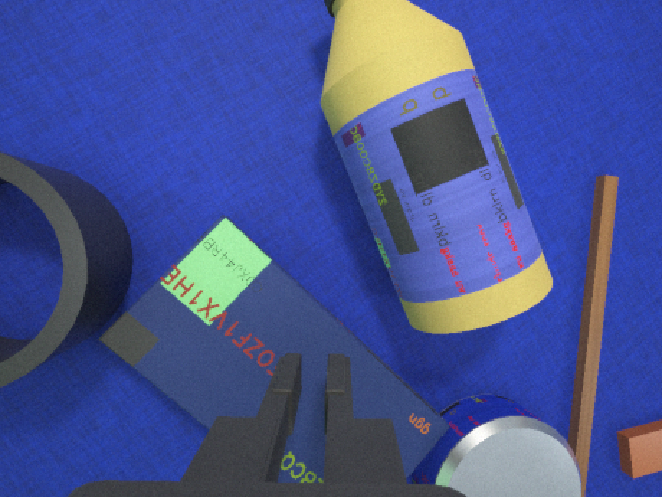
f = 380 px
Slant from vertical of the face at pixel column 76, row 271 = 90 degrees
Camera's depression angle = 81 degrees
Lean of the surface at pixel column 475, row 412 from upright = 0 degrees
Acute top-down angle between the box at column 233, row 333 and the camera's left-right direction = 44 degrees
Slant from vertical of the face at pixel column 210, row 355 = 90 degrees
